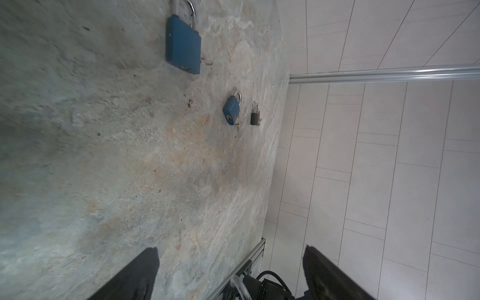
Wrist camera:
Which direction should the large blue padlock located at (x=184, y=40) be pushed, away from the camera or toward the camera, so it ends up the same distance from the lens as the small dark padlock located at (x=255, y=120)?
Away from the camera
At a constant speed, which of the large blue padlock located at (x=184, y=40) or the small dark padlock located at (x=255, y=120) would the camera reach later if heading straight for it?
The small dark padlock
